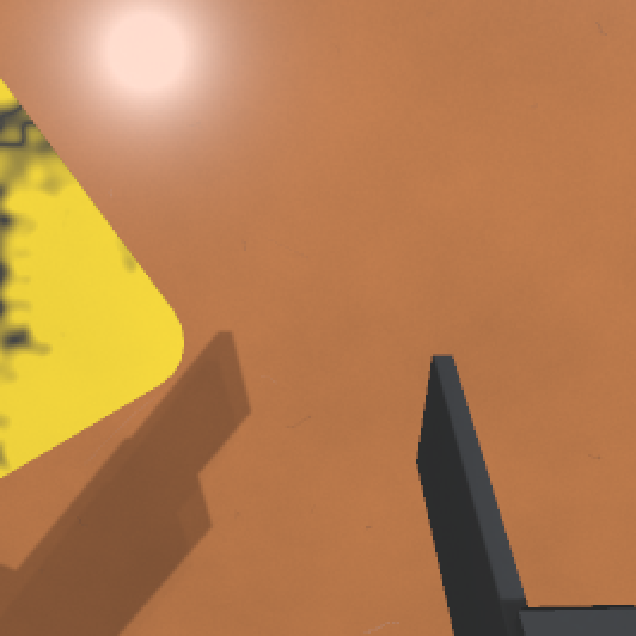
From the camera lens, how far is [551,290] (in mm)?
182

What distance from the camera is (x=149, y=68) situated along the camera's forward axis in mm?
159

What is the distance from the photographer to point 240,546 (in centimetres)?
20.8

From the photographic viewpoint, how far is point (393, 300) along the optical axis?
0.596 ft

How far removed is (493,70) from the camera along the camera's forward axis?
0.532 ft

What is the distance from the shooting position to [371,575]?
212 millimetres

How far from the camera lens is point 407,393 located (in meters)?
0.19

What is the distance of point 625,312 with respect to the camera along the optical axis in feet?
0.61

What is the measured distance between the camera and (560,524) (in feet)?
0.68
